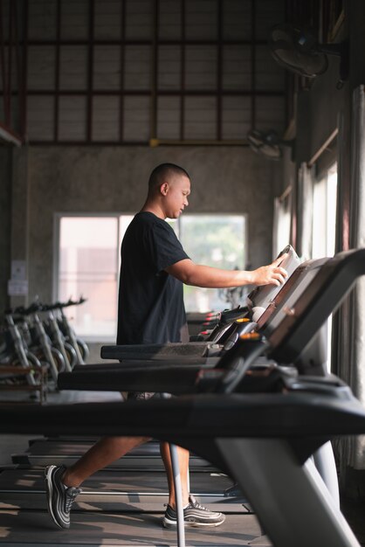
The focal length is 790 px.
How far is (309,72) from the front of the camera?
5.32m

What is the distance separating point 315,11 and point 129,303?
5.75 meters

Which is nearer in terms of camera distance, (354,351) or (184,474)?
(184,474)

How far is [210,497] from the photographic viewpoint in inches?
140

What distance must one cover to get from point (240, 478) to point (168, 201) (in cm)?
187

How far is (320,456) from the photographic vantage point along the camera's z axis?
224 cm

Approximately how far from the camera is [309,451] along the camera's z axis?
1.34 meters

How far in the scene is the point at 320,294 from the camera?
139cm

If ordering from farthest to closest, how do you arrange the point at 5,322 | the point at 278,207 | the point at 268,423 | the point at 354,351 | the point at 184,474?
the point at 278,207, the point at 5,322, the point at 354,351, the point at 184,474, the point at 268,423

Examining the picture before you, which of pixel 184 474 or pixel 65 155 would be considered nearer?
pixel 184 474

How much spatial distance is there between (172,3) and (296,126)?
4575mm

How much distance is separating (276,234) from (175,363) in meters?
8.94

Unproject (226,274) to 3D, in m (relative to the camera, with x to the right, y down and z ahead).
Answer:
(0.14, 0.00, 2.59)

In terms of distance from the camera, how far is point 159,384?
169cm

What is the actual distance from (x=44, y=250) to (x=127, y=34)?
347 cm

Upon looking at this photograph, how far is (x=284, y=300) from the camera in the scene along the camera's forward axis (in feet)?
7.08

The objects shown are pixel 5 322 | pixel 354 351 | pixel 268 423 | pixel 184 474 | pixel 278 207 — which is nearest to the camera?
pixel 268 423

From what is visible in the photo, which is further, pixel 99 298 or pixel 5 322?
pixel 99 298

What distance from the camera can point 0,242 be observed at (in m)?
11.8

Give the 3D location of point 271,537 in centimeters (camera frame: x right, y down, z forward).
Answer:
(15, 44, 132)

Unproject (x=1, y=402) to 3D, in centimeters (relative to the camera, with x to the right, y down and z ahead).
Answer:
(-140, 100, 610)

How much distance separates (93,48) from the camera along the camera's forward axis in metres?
11.9

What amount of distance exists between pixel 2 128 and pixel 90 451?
27.5 ft
